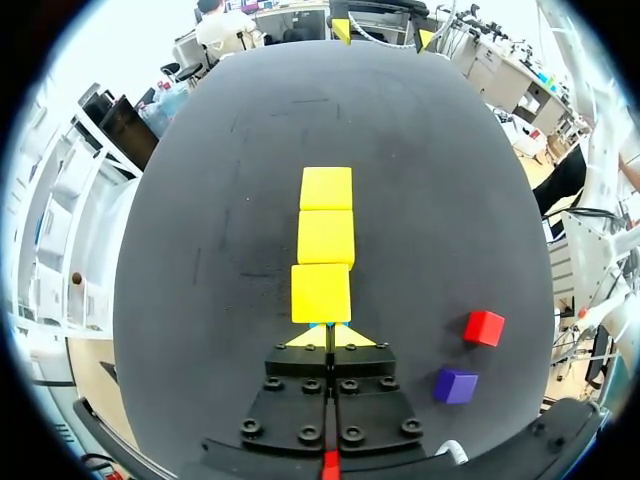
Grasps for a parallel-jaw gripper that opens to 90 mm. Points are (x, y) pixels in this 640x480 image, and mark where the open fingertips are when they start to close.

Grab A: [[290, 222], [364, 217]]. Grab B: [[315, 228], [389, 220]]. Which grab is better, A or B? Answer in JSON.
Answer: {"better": "A", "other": "finger_hits_object"}

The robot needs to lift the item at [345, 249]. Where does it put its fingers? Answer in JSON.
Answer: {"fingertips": [[288, 251], [365, 251]]}

